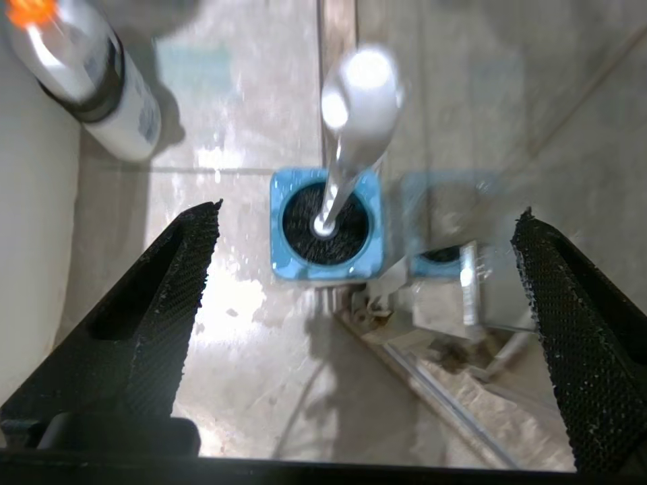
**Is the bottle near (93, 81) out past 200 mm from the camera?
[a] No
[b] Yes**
b

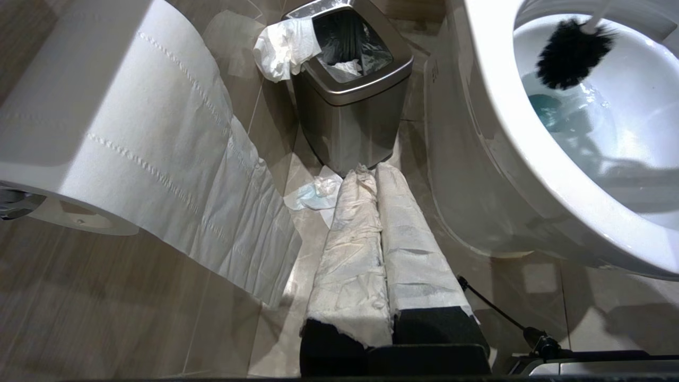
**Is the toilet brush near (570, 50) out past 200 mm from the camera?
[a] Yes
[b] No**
a

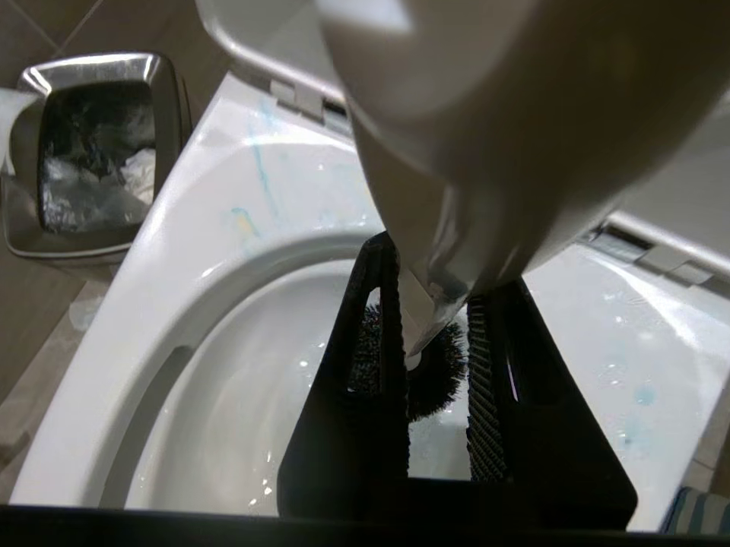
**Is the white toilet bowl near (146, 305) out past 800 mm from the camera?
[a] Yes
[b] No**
b

